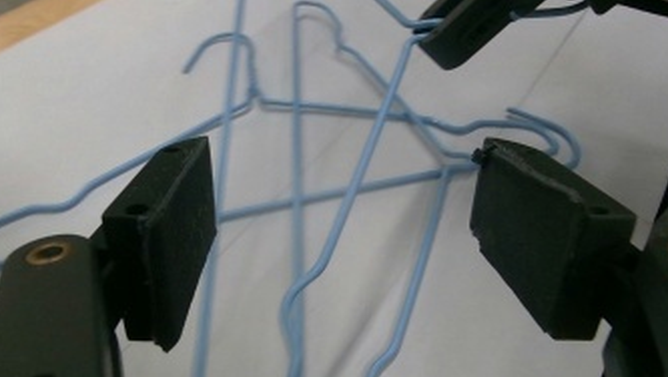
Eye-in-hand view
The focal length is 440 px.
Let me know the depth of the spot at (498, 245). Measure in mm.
Around 102 millimetres.
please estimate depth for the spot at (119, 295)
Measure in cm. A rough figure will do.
Around 8 centimetres.
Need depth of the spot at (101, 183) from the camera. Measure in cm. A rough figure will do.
Around 28 centimetres.
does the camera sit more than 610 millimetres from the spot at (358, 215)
No.
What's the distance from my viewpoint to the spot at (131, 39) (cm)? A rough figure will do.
Around 38 centimetres.
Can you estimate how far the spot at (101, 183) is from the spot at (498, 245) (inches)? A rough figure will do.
Around 10 inches.
